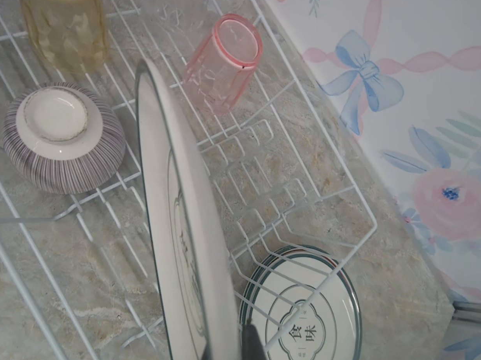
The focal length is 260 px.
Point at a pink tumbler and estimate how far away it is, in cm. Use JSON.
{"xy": [225, 60], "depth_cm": 29.7}
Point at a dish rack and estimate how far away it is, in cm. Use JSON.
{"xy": [289, 197], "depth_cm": 42.2}
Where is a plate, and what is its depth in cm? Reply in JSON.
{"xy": [313, 359], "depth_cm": 35.3}
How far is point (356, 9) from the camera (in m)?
0.42
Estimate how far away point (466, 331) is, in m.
0.54
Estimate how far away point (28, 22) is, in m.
0.26
